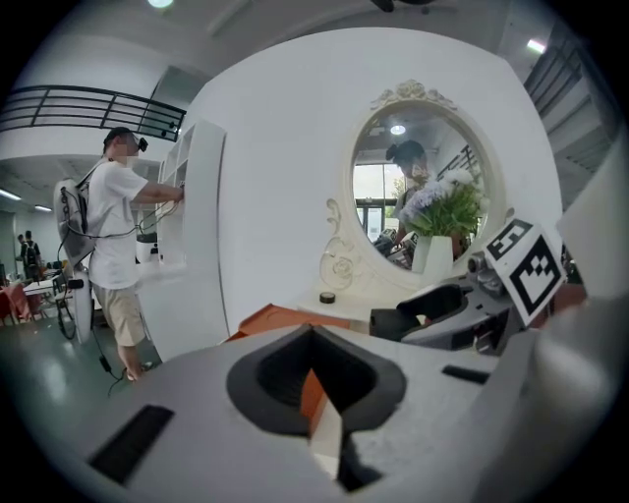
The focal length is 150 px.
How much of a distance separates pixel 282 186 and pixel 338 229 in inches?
14.72

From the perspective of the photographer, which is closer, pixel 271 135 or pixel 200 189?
pixel 271 135

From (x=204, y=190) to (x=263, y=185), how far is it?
1.686 ft

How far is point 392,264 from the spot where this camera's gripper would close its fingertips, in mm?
386

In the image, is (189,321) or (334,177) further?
(189,321)

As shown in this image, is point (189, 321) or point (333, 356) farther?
point (189, 321)

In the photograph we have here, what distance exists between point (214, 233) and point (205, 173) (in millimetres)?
436

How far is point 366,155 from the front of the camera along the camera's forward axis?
44.2cm

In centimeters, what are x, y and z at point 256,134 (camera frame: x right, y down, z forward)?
(-34.6, -71.9, 72.9)

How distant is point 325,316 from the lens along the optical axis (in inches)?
14.94

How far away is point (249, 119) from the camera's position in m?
0.755

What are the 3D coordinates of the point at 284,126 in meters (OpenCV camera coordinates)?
(-0.147, -0.653, 0.624)

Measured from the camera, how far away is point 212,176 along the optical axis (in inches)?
34.90

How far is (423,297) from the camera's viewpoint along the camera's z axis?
0.182m

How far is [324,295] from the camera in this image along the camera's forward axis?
441mm

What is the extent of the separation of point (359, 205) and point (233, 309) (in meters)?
1.094

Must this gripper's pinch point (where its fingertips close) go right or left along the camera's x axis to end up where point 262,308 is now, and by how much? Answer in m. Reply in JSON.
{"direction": "left", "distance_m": 0.151}

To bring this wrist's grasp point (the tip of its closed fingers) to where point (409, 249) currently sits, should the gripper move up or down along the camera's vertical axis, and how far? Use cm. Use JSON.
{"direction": "up", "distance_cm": 6.4}

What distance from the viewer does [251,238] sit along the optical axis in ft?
2.646

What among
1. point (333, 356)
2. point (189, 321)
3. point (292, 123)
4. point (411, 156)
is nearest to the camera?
point (333, 356)

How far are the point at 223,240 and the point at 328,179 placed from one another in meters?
0.838

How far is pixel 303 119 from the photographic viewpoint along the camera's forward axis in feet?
1.857

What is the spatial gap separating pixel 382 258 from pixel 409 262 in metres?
0.121

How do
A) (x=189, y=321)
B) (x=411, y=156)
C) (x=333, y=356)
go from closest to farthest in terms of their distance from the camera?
(x=333, y=356) < (x=411, y=156) < (x=189, y=321)

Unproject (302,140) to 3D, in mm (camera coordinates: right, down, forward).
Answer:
(-49, -508, 583)

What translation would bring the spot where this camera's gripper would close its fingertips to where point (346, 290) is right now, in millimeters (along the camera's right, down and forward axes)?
(105, 77, 379)

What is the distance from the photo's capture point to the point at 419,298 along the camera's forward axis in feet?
0.609
